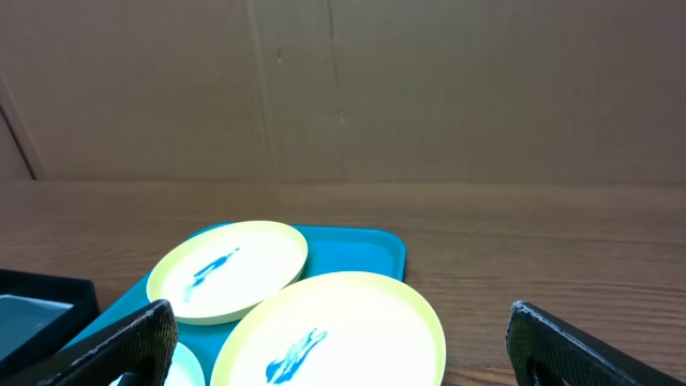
Depth of pixel x=586, y=208 from the viewer? (in inches) No need to be exact. Reply in plain English.
I'd say 19 in.

Find the distance between pixel x=222, y=361 and the camera. (in inches) No need to be exact. Reply in plain English.
Depth: 11 in.

Now determine: pixel x=284, y=142 or pixel x=492, y=142, which is farther from the camera? Reply in plain English.
Pixel x=284, y=142, it's more distant.

Is pixel x=28, y=252 nearer the camera than pixel x=277, y=278 is? Return a boolean.
False

